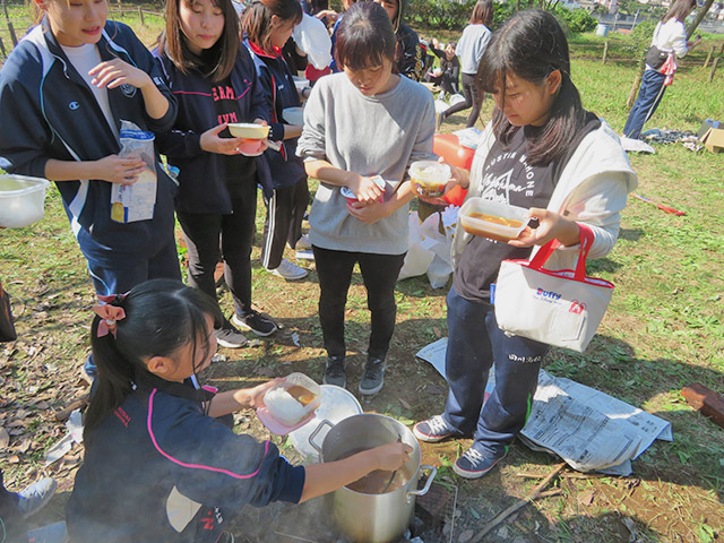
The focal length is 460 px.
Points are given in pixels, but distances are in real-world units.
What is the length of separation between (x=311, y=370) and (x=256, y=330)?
572 mm

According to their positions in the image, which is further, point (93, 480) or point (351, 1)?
point (351, 1)

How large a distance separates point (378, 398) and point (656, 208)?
16.6 ft

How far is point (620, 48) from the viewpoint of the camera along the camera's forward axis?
23016 mm

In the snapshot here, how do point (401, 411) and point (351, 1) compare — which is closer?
point (401, 411)

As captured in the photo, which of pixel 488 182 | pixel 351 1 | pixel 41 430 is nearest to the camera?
pixel 488 182

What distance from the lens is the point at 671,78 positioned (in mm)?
7715

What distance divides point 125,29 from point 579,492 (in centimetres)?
327

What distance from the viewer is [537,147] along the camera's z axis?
1760 mm

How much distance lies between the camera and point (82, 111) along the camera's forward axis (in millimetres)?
1938

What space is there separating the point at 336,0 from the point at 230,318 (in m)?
25.6

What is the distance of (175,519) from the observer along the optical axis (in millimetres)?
1572

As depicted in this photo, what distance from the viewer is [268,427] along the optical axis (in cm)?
169

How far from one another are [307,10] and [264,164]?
2781 mm

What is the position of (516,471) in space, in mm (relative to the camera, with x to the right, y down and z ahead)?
(849, 1098, 2535)

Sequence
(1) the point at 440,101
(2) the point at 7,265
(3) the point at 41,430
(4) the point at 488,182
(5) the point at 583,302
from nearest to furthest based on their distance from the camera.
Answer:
(5) the point at 583,302
(4) the point at 488,182
(3) the point at 41,430
(2) the point at 7,265
(1) the point at 440,101

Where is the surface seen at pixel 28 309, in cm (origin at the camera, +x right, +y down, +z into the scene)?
(-255, 29, 352)

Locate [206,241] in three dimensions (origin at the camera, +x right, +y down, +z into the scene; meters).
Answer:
(-0.96, -0.18, 2.83)

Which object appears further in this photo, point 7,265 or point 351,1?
point 351,1

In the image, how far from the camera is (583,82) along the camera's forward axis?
14.4 meters

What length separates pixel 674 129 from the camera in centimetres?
960

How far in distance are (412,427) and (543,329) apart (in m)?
1.36

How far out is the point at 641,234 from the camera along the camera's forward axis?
5.34m
